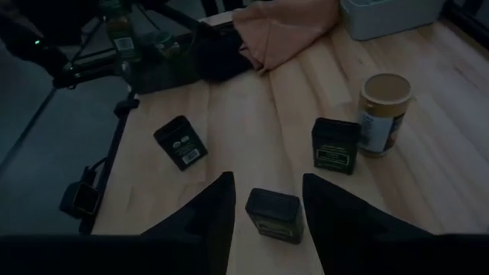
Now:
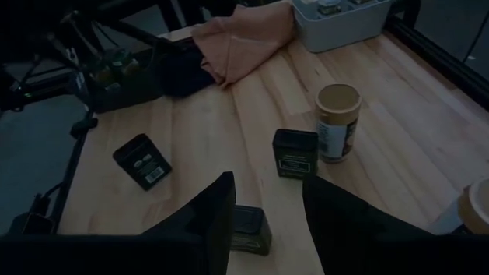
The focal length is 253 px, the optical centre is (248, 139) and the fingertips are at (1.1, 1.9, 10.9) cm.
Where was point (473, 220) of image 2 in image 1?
out of view
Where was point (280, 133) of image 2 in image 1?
[319, 123]
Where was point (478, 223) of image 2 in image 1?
out of view
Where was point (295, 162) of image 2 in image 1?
[334, 153]
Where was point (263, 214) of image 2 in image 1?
[299, 203]
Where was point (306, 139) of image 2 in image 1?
[347, 131]
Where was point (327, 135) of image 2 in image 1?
[370, 128]
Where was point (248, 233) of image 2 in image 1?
[283, 220]
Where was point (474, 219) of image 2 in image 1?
out of view
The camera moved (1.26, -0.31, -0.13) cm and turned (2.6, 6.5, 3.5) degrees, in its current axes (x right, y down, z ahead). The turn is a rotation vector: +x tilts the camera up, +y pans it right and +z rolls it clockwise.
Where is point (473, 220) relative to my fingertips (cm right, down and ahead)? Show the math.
Same point in image 1: out of view, so can't triangulate
Estimated depth: about 21.8 cm
Right of the camera: about 19.7 cm
Down from the camera: about 7.1 cm
Offset = (right, down, depth) - fingertips = (19.7, 7.1, 21.8) - (1.1, 1.9, 10.9) = (18.6, 5.2, 10.9) cm
Would the fingertips close on that exact spot? no
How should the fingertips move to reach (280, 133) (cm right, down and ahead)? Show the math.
Same point in image 1: (319, 123)
Lens distortion: small
With the camera's turn undone = (319, 123) rotated by (-2.6, -6.5, -3.5) degrees = (288, 131)
Parallax in x = 288 - 280 = 8 px, too small to triangulate
Estimated depth: about 34.3 cm
Right of the camera = (x - centre x) * depth / focal length = (280 - 248) * 34.3 / 253 = 4.3 cm
Down from the camera = (y - centre y) * depth / focal length = (133 - 139) * 34.3 / 253 = -0.8 cm
Offset = (right, down, depth) - fingertips = (4.3, -0.8, 34.3) - (1.1, 1.9, 10.9) = (3.2, -2.7, 23.4) cm
Would the fingertips close on that exact spot? no
